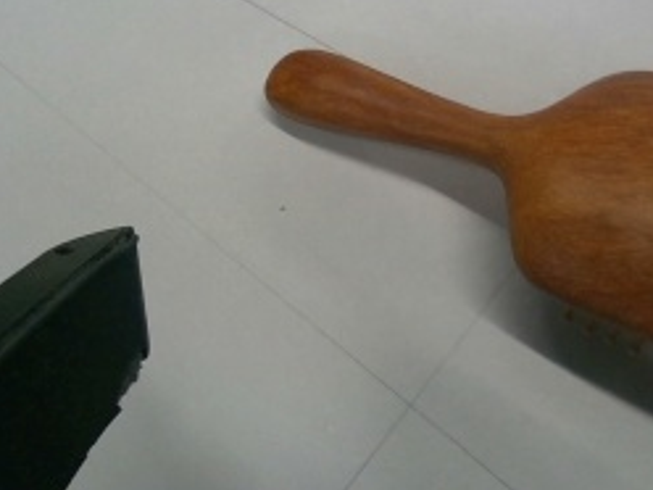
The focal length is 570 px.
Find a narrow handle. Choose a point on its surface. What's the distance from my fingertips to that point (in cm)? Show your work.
Where the fingertips would meet: at (418, 251), depth ≈ 11.2 cm
Narrow handle: at (325, 90), depth ≈ 20.7 cm
Ahead = object depth - fingertip depth = 20.7 - 11.2 = 9.5 cm
Right of the fingertips ≈ -2.6 cm
Down from the fingertips ≈ -5.2 cm
Straight-line distance = sqrt(ahead^2 + right^2 + down^2) = sqrt(9.5^2 + (-2.6)^2 + (-5.2)^2) = 11.1 cm
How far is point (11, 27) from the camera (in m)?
0.28
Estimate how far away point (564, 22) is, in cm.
22.9
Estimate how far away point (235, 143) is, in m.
0.23
